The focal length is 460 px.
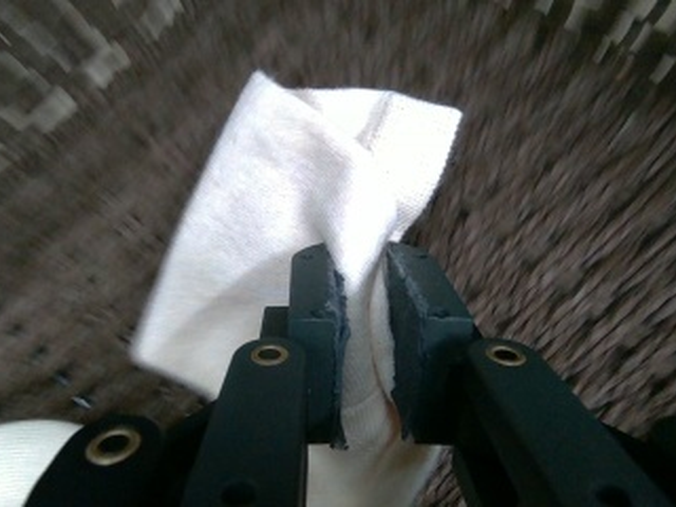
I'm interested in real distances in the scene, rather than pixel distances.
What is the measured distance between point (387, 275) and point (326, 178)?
30 millimetres

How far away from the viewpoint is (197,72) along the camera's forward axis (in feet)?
0.520

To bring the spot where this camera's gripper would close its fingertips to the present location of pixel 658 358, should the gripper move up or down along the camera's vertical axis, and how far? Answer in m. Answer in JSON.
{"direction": "down", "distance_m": 0.022}

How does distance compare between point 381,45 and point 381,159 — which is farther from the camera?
point 381,45

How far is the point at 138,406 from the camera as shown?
0.142 metres

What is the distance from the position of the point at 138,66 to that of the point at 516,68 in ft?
0.425

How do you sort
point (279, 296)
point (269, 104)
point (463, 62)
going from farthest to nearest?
point (463, 62) > point (269, 104) > point (279, 296)

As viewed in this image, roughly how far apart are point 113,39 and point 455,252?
0.440 feet

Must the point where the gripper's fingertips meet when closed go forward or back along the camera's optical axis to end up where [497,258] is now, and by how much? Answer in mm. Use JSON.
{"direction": "forward", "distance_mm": 28}

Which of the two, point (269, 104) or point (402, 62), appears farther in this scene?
point (402, 62)

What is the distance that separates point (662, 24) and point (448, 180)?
0.065 meters

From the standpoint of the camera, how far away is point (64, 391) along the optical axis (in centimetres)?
14.4

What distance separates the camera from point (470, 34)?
6.03 inches

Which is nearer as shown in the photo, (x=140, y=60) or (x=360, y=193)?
(x=360, y=193)

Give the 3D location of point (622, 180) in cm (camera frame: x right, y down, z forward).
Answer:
(8.5, -2.2, 14.1)

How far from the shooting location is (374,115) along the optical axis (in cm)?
13.2

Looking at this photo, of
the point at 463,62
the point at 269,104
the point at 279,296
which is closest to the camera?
the point at 279,296

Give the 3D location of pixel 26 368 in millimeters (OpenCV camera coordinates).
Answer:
(-103, 38, 145)

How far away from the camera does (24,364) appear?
146 millimetres

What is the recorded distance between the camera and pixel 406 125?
13.1cm

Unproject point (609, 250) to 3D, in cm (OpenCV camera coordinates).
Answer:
(8.0, -0.1, 13.9)

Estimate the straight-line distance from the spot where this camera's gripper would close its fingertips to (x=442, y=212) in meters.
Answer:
0.046

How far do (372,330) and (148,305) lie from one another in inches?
3.36

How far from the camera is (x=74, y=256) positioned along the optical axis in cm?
15.1

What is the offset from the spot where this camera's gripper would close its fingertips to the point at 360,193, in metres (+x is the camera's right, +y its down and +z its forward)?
(0.000, -0.022, -0.004)

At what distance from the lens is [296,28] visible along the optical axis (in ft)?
0.520

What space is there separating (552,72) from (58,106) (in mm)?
166
